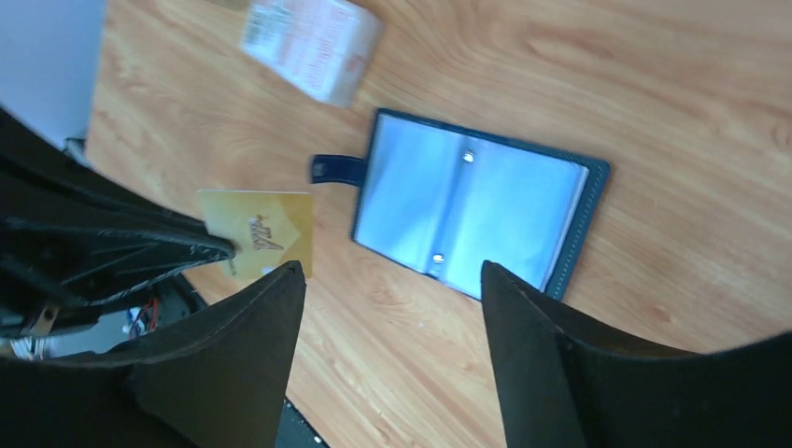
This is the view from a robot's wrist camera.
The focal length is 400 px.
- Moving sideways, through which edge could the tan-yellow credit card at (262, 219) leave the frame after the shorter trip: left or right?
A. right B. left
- B
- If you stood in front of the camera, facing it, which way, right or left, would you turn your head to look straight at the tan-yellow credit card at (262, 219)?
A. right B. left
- A
